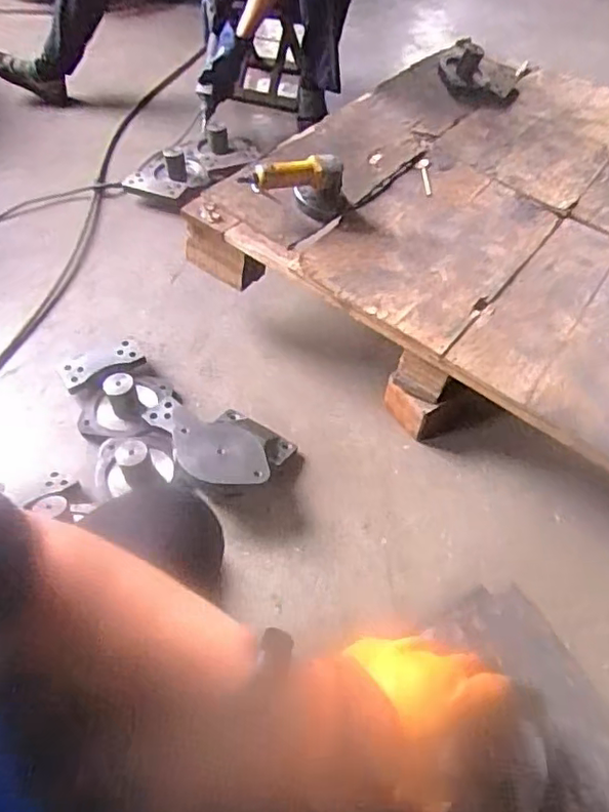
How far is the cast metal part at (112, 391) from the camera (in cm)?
109.0
